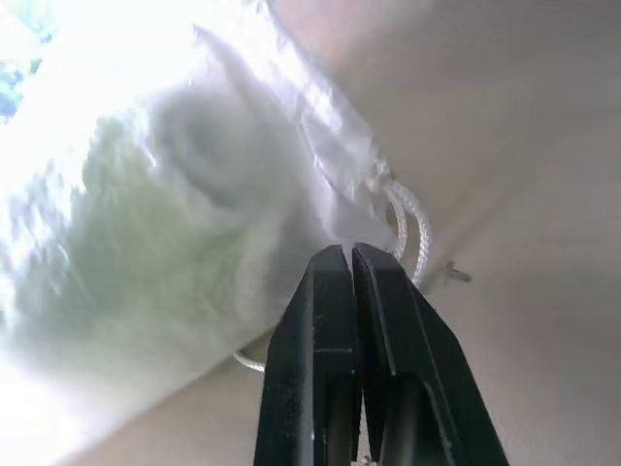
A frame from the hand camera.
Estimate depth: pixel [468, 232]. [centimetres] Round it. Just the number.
11
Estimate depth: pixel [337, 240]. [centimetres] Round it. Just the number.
11
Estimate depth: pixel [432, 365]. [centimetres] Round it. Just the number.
6
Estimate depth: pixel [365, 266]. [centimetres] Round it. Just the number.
8
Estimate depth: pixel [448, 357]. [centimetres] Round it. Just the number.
6
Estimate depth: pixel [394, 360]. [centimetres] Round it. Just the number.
6
